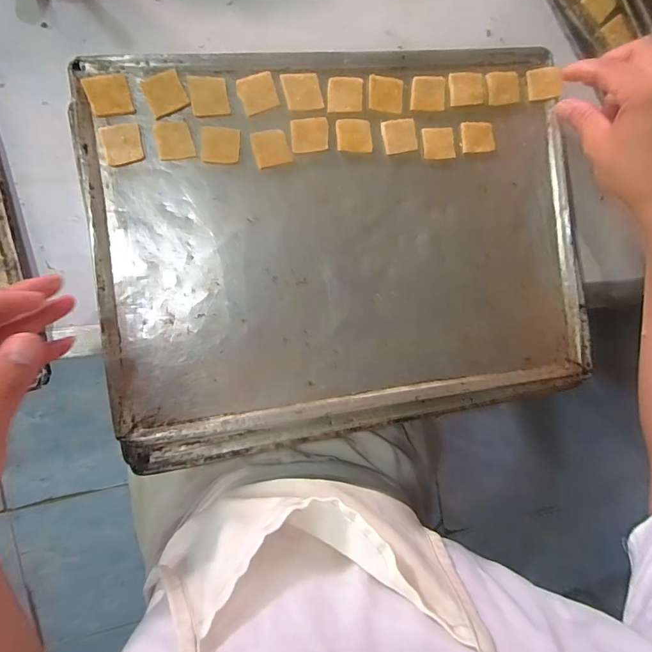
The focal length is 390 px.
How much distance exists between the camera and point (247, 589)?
274 millimetres

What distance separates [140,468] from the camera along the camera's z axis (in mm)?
351

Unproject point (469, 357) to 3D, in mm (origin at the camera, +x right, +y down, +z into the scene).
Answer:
(141, 30, 397)

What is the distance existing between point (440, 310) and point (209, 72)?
308 mm

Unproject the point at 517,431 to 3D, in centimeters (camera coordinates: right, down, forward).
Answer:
(65.7, 35.9, 139.8)

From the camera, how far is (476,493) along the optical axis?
1.419 metres

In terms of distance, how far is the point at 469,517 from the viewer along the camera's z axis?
141.9 cm

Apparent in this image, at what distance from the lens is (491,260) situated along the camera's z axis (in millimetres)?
404

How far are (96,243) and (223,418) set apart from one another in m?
0.187

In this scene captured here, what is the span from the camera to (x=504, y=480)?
1.424 m

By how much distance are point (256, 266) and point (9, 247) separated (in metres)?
0.216

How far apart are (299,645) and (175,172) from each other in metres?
0.358

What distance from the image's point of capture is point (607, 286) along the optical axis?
1.543 feet

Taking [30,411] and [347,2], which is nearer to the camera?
[347,2]

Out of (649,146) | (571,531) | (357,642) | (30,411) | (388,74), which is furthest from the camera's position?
(571,531)

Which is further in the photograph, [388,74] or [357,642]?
[388,74]

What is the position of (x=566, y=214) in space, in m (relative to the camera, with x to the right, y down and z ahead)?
(0.247, -0.116, 0.412)

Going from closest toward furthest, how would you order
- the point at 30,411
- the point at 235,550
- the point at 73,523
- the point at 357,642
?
the point at 357,642 < the point at 235,550 < the point at 30,411 < the point at 73,523

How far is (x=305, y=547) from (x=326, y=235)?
263 mm

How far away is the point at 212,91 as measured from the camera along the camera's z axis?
343 millimetres

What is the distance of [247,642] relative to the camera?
23.7cm

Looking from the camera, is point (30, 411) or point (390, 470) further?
point (30, 411)

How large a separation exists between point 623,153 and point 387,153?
196mm
